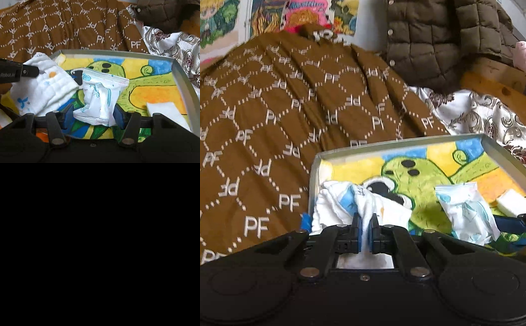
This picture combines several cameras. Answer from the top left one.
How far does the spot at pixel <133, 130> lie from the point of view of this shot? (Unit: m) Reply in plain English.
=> The spot at pixel <133, 130> appears at a camera distance of 0.067 metres.
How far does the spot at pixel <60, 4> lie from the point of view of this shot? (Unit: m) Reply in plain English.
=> The spot at pixel <60, 4> appears at a camera distance of 0.479 metres.
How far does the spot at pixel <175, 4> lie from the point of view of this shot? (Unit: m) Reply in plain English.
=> The spot at pixel <175, 4> appears at a camera distance of 0.425 metres.
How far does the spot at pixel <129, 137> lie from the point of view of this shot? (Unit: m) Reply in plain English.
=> The spot at pixel <129, 137> appears at a camera distance of 0.060 metres.
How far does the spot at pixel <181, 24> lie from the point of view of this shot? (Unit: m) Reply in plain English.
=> The spot at pixel <181, 24> appears at a camera distance of 0.438 metres.
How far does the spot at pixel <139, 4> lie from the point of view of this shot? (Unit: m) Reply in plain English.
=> The spot at pixel <139, 4> appears at a camera distance of 0.582 metres.
